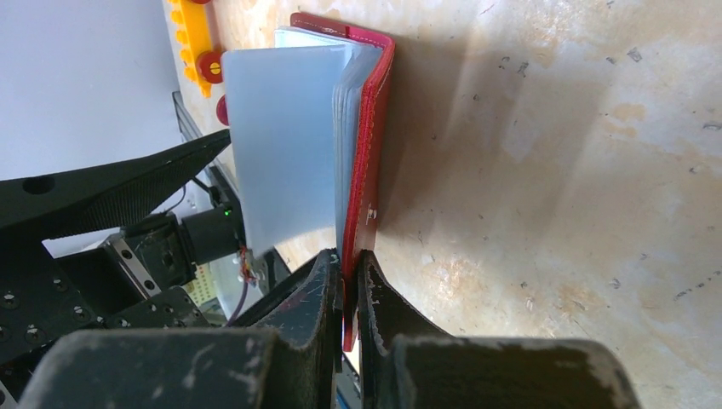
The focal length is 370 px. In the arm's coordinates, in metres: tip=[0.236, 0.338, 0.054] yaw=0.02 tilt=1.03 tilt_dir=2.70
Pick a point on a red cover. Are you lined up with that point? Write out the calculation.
Red cover: pixel (359, 232)
Where the gripper would land if it went straight down: (424, 229)
Error right in the picture ≈ 0.017 m (measured in the arm's xy plane; from this camera angle, the point appears left of the landing spot)
Error up in the picture ≈ 0.024 m
Picture right, in the arm's axes = (cos(yaw), sin(yaw)) = (cos(0.02), sin(0.02)) = (1.000, 0.020)
Picture up, in the arm's axes = (-sin(yaw), cos(yaw)) = (-0.020, 1.000)
Move = error right × picture right + error up × picture up = 0.017 × (1.000, 0.020) + 0.024 × (-0.020, 1.000) = (0.017, 0.024) m
Goal = tip + move = (0.236, 0.338) + (0.017, 0.024) = (0.253, 0.362) m
Length of the move = √(0.017² + 0.024²) = 0.029 m
Lined up (within 0.02 m)? 0.029 ≥ 0.02, so no
